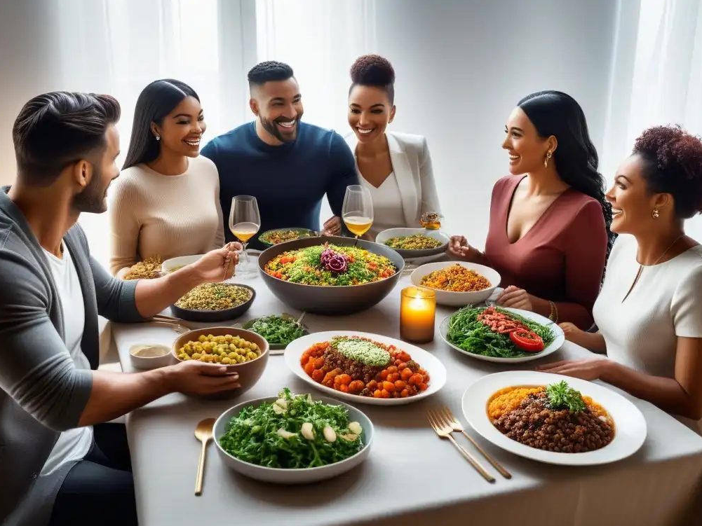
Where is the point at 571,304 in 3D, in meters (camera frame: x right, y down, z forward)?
(0.85, 0.16, 2.38)

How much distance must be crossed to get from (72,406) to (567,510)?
1.04m

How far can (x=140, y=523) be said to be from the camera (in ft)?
3.70

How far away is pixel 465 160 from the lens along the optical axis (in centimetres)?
470

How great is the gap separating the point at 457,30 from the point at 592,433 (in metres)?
3.72

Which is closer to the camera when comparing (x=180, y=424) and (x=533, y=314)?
(x=180, y=424)

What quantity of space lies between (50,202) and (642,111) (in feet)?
15.2

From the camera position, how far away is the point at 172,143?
265 cm

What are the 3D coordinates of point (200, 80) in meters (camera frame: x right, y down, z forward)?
(-0.91, -1.11, 3.76)

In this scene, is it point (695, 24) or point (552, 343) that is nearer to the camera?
point (552, 343)

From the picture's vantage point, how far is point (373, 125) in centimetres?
317

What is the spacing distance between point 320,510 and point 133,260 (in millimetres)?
1801

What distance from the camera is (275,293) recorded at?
2008 millimetres

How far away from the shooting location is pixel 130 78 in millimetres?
3579

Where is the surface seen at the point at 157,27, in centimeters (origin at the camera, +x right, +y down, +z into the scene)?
(-111, -136, 357)

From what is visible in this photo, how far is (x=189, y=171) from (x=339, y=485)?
1.93 meters

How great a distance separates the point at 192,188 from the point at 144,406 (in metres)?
1.47

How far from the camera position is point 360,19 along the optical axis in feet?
13.2

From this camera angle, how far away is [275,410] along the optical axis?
1262 mm

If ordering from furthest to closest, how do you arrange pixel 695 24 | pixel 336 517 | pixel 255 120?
1. pixel 695 24
2. pixel 255 120
3. pixel 336 517

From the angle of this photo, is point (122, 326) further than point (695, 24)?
No

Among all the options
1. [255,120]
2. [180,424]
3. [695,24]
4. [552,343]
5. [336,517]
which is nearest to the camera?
[336,517]

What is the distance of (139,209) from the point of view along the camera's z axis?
8.47 ft
